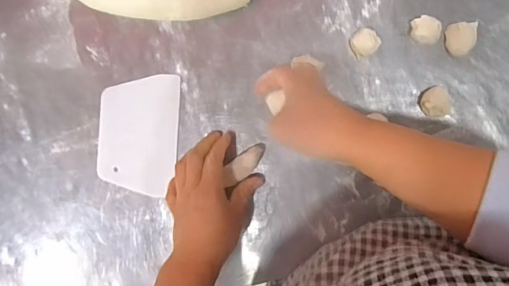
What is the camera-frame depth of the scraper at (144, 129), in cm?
50.7
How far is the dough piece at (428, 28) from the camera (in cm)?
47.9
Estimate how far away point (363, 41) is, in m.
0.474
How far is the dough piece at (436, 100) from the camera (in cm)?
47.7
